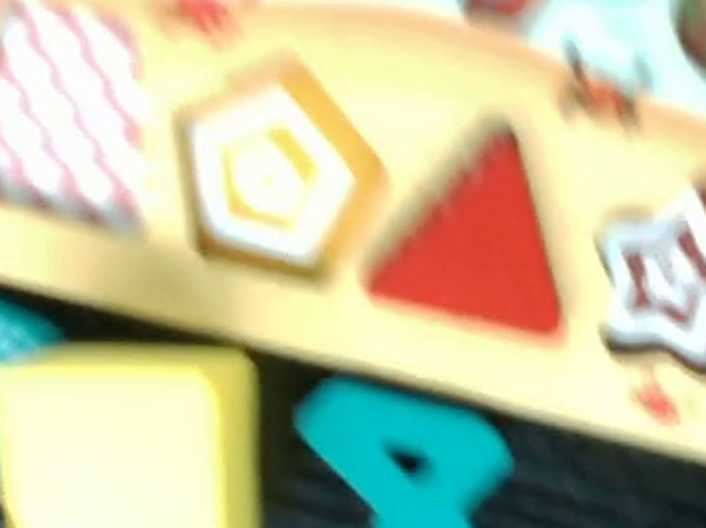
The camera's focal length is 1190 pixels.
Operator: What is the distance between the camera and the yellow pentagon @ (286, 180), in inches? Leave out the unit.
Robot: 8
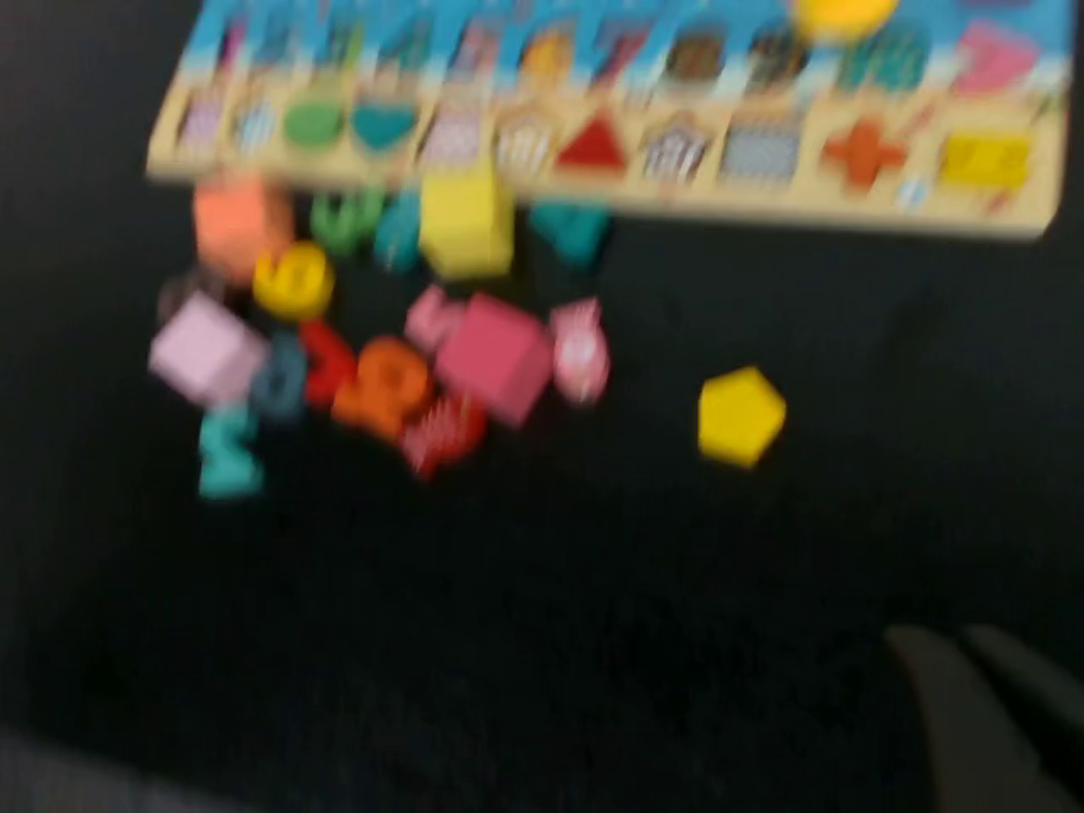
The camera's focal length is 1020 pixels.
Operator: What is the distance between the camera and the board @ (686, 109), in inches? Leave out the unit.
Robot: 18
